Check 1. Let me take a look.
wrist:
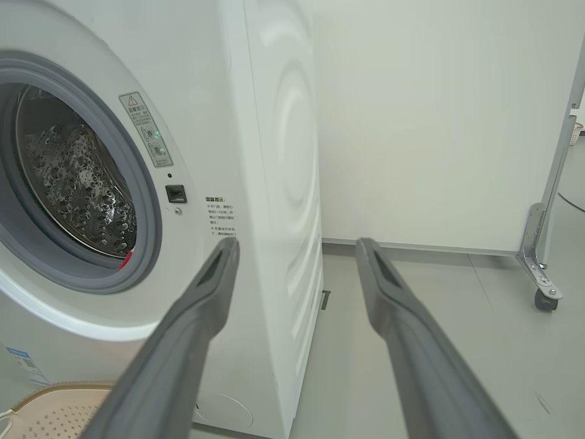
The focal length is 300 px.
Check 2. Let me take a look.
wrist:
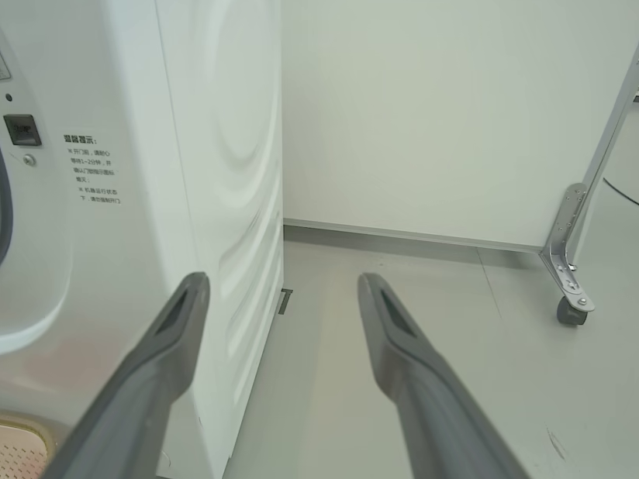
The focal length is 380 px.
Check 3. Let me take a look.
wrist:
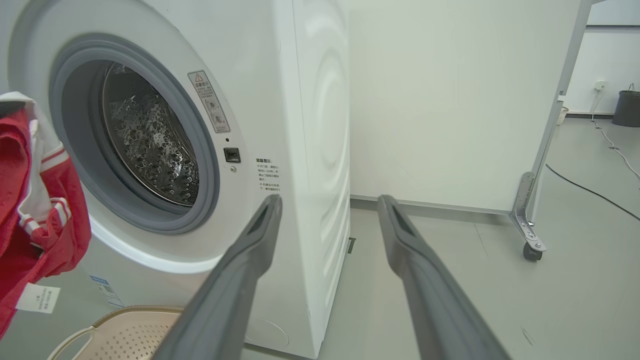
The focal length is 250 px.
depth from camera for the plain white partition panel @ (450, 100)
Its depth is about 74.5cm.

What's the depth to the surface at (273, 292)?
Close to 43.3cm.

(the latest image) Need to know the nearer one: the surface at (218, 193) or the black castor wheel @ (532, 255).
Should be the surface at (218, 193).

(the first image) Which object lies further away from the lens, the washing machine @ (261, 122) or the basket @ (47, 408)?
The farther one is the basket.

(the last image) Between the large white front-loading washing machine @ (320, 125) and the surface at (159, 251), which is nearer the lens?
The large white front-loading washing machine @ (320, 125) sits closer.

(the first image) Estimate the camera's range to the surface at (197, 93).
The camera is 27.9cm from the surface at (197, 93).

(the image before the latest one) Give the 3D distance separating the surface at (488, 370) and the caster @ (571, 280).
approx 29.7cm

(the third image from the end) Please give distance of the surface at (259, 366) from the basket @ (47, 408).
approx 39.2cm

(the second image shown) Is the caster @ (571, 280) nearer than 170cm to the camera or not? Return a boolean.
True

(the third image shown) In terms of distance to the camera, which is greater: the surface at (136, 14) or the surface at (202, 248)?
Looks like the surface at (202, 248).

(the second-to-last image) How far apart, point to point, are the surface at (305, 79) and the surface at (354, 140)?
Best guess: 15.5cm.

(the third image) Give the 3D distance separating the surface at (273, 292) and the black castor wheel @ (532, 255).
That's roughly 79.0cm.

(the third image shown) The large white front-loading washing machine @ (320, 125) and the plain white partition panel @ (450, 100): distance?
Around 55.1cm.

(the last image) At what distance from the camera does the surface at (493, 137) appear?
The depth is 75.7cm.

